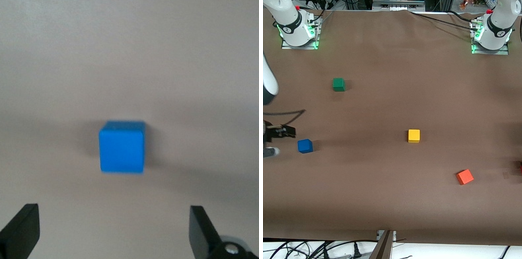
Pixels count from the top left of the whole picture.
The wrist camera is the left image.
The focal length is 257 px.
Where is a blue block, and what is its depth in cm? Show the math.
Position in the image: (122, 147)
Edge pixels: (99, 146), (145, 147)
Span in the image = √((145 − 99)² + (147 − 146)²) = 46 px
Actual span ≈ 4.9 cm
Distance = focal length × actual span ÷ span in the image = 257 × 4.9 ÷ 46 = 27.4 cm
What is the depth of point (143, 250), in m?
0.374
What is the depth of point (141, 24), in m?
0.298
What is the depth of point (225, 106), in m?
0.313
